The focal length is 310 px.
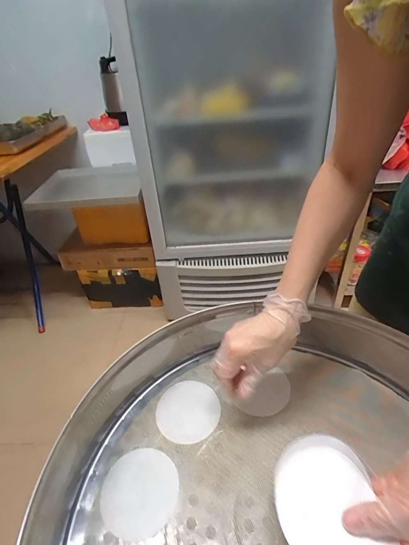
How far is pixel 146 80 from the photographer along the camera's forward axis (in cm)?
88.6

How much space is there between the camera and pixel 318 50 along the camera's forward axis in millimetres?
952

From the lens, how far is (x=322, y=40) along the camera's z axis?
0.940 m

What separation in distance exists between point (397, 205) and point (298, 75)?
719 mm

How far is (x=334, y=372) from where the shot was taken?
1.628 ft

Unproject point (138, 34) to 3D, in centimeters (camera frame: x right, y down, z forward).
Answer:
(-17.6, -63.2, 81.4)

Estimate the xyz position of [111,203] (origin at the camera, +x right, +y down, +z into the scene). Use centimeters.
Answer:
(-33.5, -24.9, 110.3)

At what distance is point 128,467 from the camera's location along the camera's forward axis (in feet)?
1.336

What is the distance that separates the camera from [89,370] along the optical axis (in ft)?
3.941

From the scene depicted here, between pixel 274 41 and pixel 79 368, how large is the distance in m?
1.316

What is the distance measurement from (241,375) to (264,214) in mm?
869

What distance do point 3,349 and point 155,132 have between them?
107.3cm

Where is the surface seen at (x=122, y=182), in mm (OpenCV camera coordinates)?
(-346, -381, 1289)

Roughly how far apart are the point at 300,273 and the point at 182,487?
30.8 cm

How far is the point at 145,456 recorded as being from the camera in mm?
417

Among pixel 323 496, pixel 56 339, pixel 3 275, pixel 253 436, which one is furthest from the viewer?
pixel 3 275

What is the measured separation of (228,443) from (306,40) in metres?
1.113

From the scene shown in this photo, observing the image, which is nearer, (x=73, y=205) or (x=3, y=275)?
(x=73, y=205)

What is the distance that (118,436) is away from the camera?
1.431 ft

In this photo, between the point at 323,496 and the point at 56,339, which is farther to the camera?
the point at 56,339

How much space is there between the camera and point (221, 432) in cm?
43.7

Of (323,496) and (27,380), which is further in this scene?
(27,380)

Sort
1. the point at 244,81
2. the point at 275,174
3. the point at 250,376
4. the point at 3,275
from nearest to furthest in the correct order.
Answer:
1. the point at 250,376
2. the point at 244,81
3. the point at 275,174
4. the point at 3,275
